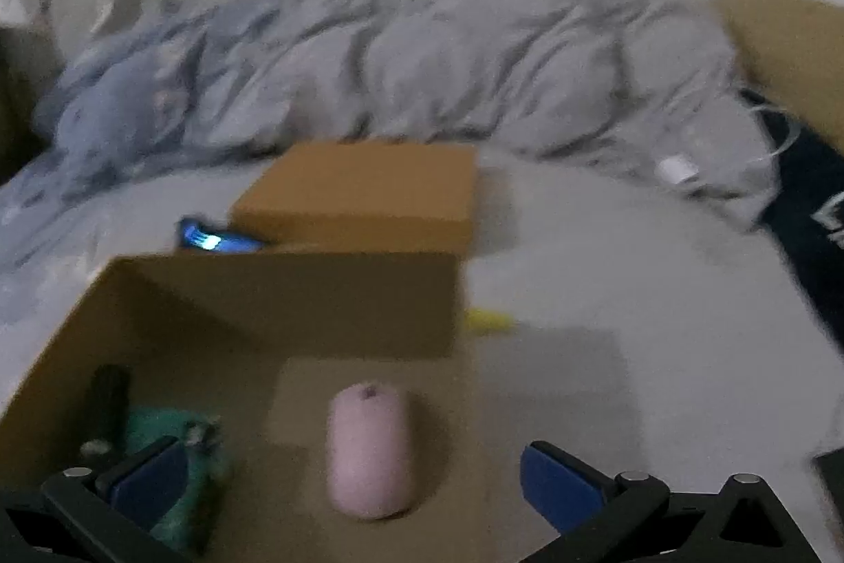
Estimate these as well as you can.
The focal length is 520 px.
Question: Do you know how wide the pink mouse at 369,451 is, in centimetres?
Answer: 6.3 cm

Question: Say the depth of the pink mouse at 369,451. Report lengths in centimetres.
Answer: 33.7 cm

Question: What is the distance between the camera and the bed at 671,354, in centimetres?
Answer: 42.1 cm

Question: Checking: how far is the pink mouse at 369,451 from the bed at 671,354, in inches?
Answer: 11.9 in

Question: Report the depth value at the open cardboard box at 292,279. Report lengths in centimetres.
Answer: 39.9 cm

